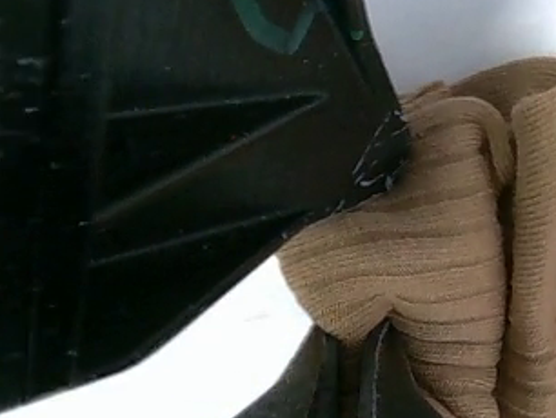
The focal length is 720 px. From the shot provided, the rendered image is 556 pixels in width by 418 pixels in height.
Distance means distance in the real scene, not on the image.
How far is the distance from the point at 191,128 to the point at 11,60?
3.2cm

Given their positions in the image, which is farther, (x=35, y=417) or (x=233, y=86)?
(x=35, y=417)

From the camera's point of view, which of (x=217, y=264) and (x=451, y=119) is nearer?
(x=217, y=264)

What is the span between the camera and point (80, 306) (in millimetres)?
76

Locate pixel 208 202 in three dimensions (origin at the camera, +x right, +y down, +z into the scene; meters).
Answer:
(-0.009, -0.001, 0.096)

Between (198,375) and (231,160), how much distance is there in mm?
106

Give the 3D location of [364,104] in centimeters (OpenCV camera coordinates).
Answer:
(1.4, -1.6, 11.2)

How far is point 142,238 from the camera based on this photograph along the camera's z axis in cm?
9.1

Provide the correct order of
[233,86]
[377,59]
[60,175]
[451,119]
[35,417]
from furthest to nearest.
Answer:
1. [35,417]
2. [451,119]
3. [377,59]
4. [233,86]
5. [60,175]

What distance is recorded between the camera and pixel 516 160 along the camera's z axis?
12.9 cm

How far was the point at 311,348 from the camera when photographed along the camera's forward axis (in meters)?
0.126

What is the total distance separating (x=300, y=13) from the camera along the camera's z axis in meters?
0.090

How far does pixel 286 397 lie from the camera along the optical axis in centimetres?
10.1

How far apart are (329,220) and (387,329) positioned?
0.023 meters

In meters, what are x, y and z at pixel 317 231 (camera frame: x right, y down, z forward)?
(0.007, 0.004, 0.132)

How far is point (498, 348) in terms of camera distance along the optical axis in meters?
0.134

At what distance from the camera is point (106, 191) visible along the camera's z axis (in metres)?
0.078

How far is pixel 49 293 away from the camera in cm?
7.1

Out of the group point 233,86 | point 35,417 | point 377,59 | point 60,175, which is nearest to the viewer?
point 60,175

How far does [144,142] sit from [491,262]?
7.3 centimetres

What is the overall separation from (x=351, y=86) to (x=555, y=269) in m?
0.056

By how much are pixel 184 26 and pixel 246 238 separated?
0.123 feet

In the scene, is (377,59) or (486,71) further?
(486,71)
